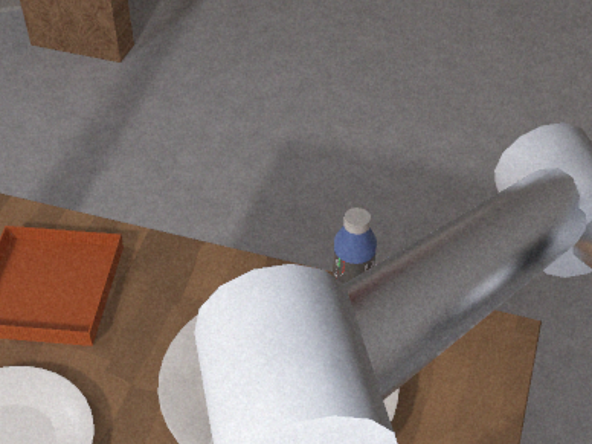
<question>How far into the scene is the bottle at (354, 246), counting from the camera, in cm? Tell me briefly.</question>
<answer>105 cm.</answer>
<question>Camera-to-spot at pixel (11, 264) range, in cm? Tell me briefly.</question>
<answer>The camera is 116 cm from the spot at pixel (11, 264).</answer>
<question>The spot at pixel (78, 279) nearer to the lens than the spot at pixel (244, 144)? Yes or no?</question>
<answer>yes</answer>
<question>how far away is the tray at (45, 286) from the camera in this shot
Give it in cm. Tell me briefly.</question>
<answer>Estimated at 113 cm.</answer>
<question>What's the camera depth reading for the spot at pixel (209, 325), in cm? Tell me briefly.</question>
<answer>It's roughly 46 cm from the lens.</answer>
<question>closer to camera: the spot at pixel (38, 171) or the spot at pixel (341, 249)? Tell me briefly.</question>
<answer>The spot at pixel (341, 249) sits closer.</answer>
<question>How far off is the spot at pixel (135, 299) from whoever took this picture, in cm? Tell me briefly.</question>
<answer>Roughly 112 cm from the viewpoint.</answer>
